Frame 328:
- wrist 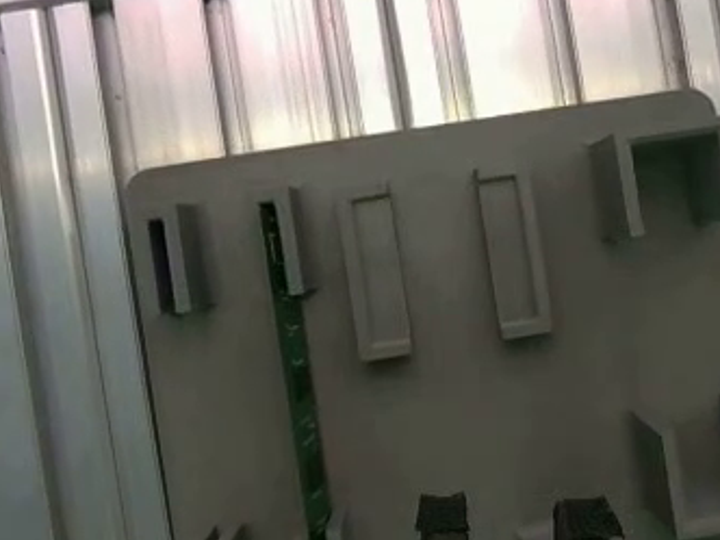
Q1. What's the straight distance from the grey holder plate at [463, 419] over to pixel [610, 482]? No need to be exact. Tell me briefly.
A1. Straight line: 6 cm.

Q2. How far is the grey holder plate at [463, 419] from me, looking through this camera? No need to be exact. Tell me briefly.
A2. Depth: 30 cm.

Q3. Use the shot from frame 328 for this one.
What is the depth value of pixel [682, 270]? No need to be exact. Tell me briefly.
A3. Roughly 29 cm from the viewpoint.

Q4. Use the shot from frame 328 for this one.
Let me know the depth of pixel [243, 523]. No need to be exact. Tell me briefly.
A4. Roughly 30 cm.

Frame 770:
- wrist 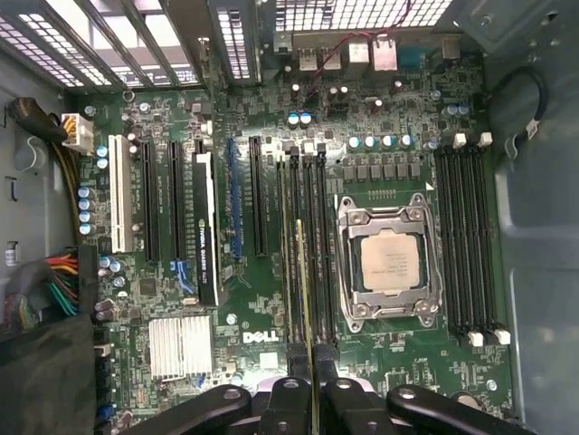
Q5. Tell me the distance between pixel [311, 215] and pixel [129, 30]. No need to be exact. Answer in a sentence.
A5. I'd say 17 cm.

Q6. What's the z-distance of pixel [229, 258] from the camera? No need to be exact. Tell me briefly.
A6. Around 23 cm.

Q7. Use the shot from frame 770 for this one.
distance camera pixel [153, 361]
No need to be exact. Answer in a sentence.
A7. It's about 26 cm away.

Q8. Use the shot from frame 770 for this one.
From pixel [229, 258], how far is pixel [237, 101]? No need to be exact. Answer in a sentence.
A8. It comes to 13 cm.

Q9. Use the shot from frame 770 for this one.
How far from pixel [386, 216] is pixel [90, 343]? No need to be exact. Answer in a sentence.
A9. My estimate is 23 cm.

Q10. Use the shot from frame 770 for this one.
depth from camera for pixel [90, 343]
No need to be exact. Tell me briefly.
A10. 24 cm from the camera.

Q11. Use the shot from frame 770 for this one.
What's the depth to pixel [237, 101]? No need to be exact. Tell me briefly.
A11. About 28 cm from the camera.

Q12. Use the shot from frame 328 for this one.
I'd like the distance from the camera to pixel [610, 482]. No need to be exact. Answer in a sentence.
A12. It's roughly 29 cm from the lens.

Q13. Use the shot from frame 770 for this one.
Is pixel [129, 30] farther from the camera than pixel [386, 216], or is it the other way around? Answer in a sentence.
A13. Pixel [386, 216] is deeper.

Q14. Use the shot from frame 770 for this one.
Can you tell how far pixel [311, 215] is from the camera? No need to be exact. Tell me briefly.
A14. Roughly 27 cm from the viewpoint.

